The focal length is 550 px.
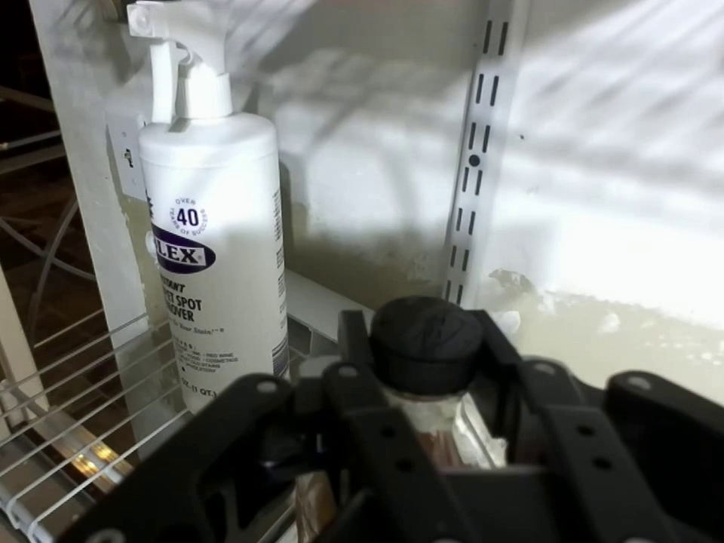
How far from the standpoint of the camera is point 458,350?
15.2 cm

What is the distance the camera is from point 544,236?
40.2 centimetres

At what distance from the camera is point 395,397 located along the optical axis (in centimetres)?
15.6

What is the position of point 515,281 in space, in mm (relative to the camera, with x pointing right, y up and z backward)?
(116, -8, -431)

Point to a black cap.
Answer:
[427, 354]

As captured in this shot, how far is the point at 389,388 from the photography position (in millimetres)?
156

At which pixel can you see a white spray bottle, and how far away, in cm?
[219, 265], 31.1 cm

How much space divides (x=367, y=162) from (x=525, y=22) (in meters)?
0.15

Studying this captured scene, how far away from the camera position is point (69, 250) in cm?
237.3

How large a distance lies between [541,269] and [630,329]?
0.07 metres

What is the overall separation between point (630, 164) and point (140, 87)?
0.48 meters

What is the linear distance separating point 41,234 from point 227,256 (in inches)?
95.12

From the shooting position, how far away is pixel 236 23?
46.6cm

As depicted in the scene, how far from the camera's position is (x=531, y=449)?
0.11 metres

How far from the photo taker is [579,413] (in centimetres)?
10.4

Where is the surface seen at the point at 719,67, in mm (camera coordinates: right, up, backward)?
(189, 109, -312)

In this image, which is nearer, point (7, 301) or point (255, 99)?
point (255, 99)

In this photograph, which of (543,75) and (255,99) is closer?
(543,75)

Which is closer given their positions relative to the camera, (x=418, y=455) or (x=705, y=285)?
(x=418, y=455)
